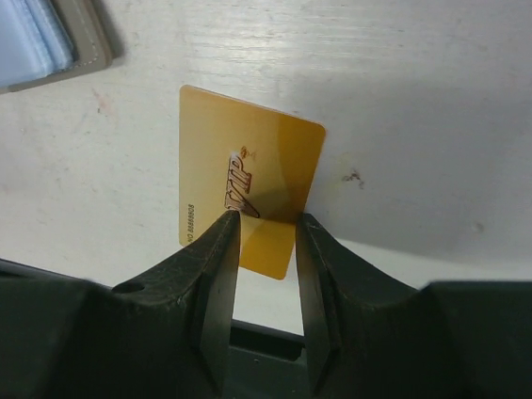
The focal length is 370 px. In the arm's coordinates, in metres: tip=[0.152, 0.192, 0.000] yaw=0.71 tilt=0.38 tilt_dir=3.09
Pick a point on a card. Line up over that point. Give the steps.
Card: pixel (249, 156)
Spot straight below the gripper: (269, 213)
Offset right in the picture ≈ -0.008 m
Offset up in the picture ≈ 0.026 m
Picture right, in the arm's axes = (cos(yaw), sin(yaw)) = (cos(0.71), sin(0.71)) = (0.758, 0.652)
Picture up, in the arm's axes = (-sin(yaw), cos(yaw)) = (-0.652, 0.758)
Move = offset right × picture right + offset up × picture up = -0.008 × (0.758, 0.652) + 0.026 × (-0.652, 0.758) = (-0.023, 0.014) m
New position = tip + move = (0.152, 0.192) + (-0.023, 0.014) = (0.129, 0.206) m
Distance to move = √((-0.023)² + 0.014²) = 0.027 m
Lined up already (within 0.02 m)? 0.027 ≥ 0.02, so no
